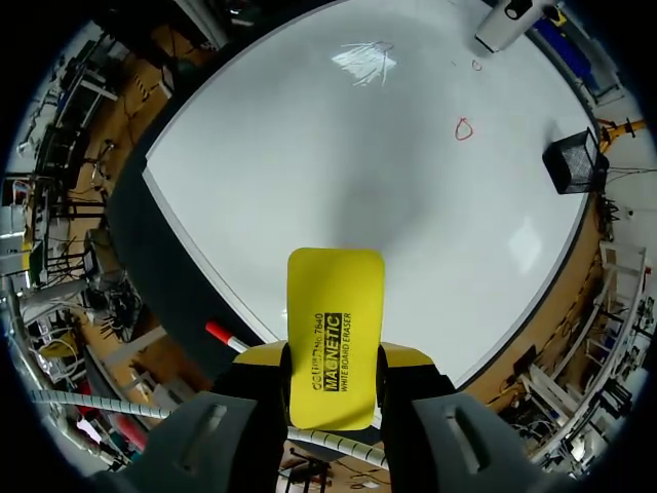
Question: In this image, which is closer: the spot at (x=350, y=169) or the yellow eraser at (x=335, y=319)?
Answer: the yellow eraser at (x=335, y=319)

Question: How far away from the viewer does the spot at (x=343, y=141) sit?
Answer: about 212 millimetres

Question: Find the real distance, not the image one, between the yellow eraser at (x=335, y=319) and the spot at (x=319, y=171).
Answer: about 167 millimetres

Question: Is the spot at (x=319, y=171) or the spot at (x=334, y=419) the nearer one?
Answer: the spot at (x=334, y=419)

